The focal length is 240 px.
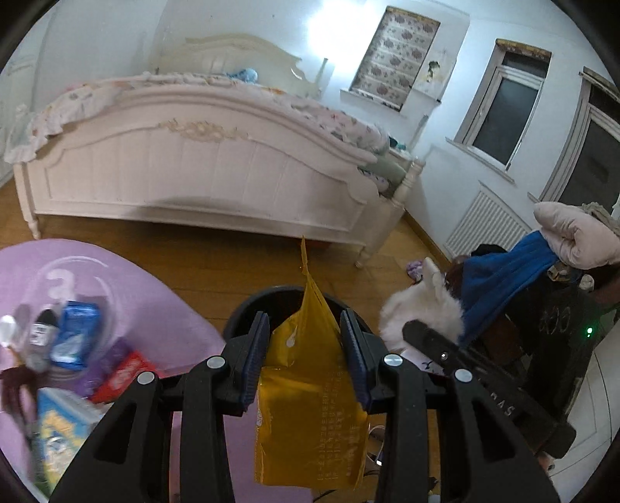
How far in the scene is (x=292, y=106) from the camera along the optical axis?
712mm

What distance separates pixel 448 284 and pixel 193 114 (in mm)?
1260

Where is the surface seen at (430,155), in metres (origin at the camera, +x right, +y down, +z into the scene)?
(1.233, -1.011, 1.948)

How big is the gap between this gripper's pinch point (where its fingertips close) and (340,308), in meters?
0.330

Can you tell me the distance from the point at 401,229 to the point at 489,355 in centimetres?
151.3

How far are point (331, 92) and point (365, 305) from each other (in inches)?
98.25

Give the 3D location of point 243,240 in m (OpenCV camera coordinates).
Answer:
(-0.309, -0.094, 1.194)

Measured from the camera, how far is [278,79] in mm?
2093

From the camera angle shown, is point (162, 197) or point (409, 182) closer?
point (162, 197)

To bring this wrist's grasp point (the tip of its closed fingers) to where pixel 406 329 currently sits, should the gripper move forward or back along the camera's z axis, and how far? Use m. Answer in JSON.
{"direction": "forward", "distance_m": 0.034}

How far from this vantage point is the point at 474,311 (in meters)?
0.746

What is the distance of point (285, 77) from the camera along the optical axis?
2.094 m

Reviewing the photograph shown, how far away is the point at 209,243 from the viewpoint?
108.5 cm

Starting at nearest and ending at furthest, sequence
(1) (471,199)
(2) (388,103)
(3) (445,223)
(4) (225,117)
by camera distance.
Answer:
1. (4) (225,117)
2. (1) (471,199)
3. (3) (445,223)
4. (2) (388,103)

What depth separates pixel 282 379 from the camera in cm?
9.7

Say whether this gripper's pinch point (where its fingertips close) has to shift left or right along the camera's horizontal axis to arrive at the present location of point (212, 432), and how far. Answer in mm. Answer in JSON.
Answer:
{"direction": "left", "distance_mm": 24}

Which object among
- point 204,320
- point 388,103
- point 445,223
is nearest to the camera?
point 204,320

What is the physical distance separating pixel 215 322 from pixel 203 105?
75.6 centimetres

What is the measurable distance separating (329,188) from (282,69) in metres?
2.107

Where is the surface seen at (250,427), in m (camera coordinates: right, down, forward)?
(-0.044, 0.137, 0.154)

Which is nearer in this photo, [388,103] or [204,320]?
[204,320]

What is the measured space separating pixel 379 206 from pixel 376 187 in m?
0.117

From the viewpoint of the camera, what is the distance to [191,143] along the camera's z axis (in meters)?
0.688

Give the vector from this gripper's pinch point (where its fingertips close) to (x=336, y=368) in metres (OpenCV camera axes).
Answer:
(0.015, 0.015, -0.031)

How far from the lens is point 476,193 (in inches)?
55.21

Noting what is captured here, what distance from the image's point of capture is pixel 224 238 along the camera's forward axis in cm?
115.1

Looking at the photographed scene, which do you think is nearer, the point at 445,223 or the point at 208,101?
the point at 208,101
